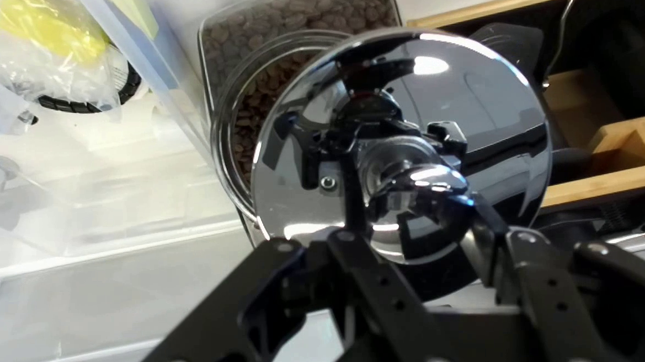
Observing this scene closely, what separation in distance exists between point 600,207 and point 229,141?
0.258 metres

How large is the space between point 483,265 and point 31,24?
300 mm

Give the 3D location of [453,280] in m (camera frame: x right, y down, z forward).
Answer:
(0.062, 0.047, 0.190)

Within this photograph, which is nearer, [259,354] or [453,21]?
[259,354]

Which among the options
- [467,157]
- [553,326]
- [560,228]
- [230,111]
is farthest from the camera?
[560,228]

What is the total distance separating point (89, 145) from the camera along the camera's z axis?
443mm

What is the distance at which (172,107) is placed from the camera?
0.821ft

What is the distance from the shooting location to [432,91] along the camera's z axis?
0.535 ft

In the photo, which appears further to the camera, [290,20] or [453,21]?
[453,21]

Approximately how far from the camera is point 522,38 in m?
0.341

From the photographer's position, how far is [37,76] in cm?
29.9

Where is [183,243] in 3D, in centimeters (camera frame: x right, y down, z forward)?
(-15.1, 6.8, 44.9)

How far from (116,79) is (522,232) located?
356 millimetres

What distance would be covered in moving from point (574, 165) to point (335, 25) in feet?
0.660

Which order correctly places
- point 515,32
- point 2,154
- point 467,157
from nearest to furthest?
point 467,157
point 515,32
point 2,154

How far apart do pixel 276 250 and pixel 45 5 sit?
25.3cm

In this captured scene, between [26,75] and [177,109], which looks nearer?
[177,109]

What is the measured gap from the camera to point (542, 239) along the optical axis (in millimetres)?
124

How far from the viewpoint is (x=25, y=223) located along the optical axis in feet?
1.505

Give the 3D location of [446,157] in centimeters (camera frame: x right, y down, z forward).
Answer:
(5.3, -1.0, 17.2)

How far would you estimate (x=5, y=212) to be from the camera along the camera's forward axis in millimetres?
459

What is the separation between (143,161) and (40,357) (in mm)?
221

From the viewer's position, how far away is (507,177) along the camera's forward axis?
0.180 m
